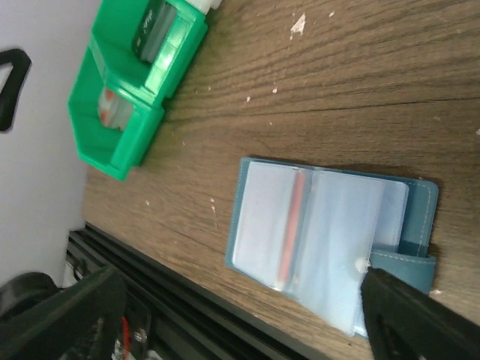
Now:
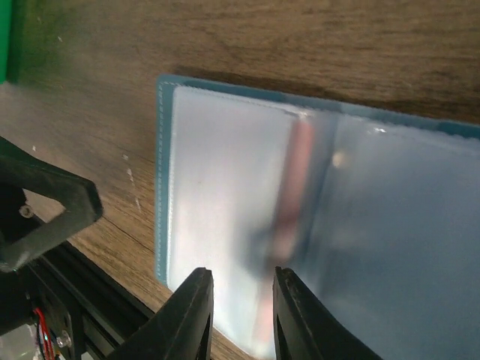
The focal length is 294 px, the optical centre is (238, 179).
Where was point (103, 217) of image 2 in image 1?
[190, 238]
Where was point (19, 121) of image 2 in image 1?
[140, 188]
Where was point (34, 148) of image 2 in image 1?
[147, 202]
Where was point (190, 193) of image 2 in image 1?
[248, 209]
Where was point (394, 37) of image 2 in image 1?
[325, 144]
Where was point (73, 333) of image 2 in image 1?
[150, 329]
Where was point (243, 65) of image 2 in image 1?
[275, 154]
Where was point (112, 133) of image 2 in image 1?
[206, 188]
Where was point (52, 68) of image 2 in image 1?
[175, 157]
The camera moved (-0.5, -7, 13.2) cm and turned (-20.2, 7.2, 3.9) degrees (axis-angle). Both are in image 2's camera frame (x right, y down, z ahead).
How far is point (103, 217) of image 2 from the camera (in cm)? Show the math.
Same point in image 1: (190, 238)
Lens distortion: small
With the camera's turn undone = (190, 238) rotated by (20.2, -7.2, -3.9) degrees = (152, 138)
Parallax in y = 138 - 217 = -79 px
Pixels from centre = 138 - 179 = -41 px
Depth = (focal length × move down - pixels from centre × move ahead) / parallax = (294 × (-7) - (-41) × 13.2) / (-79) = (-2058 - (-541.2)) / (-79) = -1516.8 / (-79) = 19.2 cm
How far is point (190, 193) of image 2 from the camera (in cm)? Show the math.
Same point in image 1: (248, 209)
Lens distortion: small
With the camera's turn undone = (248, 209) rotated by (20.2, -7.2, -3.9) degrees = (209, 104)
Parallax in y = 104 - 193 = -89 px
Pixels from centre = 104 - 179 = -75 px
Depth = (focal length × move down - pixels from centre × move ahead) / parallax = (294 × (-7) - (-75) × 13.2) / (-89) = (-2058 - (-990)) / (-89) = -1068 / (-89) = 12.0 cm
